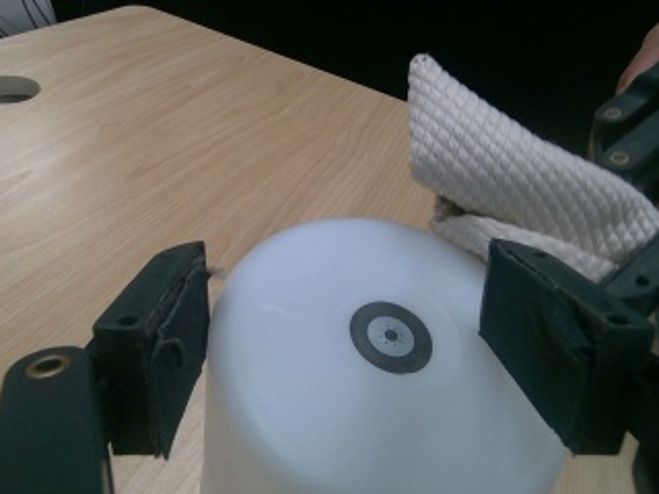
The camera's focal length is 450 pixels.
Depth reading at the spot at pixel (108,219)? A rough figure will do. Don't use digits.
Eleven inches.

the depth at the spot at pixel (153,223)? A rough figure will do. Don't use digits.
Eleven inches.

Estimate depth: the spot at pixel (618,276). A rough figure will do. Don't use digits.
Five inches.

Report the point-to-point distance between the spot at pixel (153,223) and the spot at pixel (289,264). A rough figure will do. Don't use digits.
Eight inches.

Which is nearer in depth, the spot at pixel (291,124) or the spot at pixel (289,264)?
The spot at pixel (289,264).

